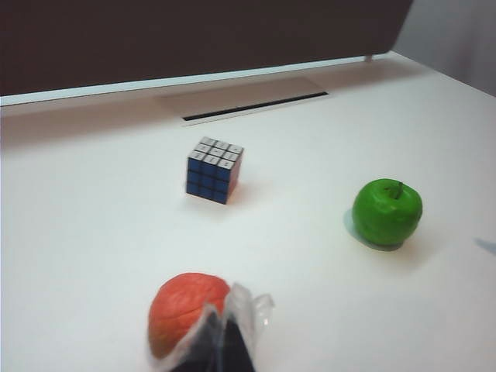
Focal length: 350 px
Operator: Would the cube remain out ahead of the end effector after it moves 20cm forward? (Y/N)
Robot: Y
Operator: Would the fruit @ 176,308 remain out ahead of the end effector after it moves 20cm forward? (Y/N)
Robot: N
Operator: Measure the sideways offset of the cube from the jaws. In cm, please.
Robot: left: 4.4
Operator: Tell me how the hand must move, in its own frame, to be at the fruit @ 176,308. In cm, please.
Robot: left: 4.9; down: 12.2; forward: 11.6
